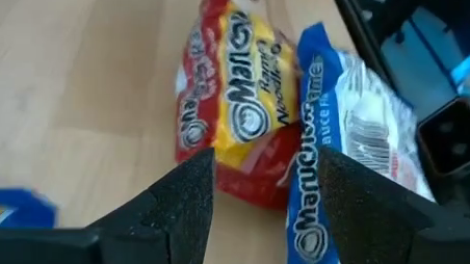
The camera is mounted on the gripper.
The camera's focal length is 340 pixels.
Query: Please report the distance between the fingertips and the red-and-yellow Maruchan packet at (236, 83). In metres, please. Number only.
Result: 0.056
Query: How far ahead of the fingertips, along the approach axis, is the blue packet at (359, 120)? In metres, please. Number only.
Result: 0.044
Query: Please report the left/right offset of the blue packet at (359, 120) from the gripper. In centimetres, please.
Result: right 4.7
